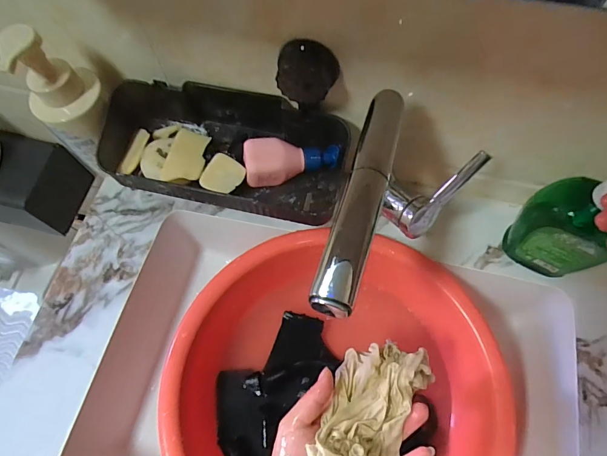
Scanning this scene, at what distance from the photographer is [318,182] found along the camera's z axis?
44.0 centimetres

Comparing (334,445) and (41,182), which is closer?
(334,445)

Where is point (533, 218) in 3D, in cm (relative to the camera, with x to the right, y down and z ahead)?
(23.8, -1.0, 40.4)

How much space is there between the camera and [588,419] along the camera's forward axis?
1.301 ft

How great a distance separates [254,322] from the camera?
1.602 feet

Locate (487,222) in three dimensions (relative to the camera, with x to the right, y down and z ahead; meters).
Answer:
(0.226, -0.006, 0.479)

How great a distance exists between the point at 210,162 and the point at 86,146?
5.54 inches

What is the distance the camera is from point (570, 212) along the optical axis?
36.5 centimetres

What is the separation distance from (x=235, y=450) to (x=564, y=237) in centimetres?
41.9

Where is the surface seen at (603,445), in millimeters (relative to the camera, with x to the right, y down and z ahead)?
(298, 216, 387)

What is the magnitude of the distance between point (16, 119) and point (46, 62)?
0.31 metres

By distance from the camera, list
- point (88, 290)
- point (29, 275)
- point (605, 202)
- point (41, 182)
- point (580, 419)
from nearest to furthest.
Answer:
point (605, 202)
point (580, 419)
point (88, 290)
point (41, 182)
point (29, 275)

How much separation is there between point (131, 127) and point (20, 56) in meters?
0.12

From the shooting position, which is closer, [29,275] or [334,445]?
[334,445]

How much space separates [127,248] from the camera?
0.48 metres

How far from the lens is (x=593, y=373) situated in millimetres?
411

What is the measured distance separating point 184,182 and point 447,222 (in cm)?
31.5

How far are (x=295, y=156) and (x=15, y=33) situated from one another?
266mm

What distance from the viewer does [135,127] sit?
0.44 meters

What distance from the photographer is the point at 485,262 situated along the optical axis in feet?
1.53

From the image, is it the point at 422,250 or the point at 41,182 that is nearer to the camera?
the point at 422,250

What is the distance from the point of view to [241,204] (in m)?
0.42

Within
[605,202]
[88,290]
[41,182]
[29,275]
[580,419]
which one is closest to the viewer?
[605,202]
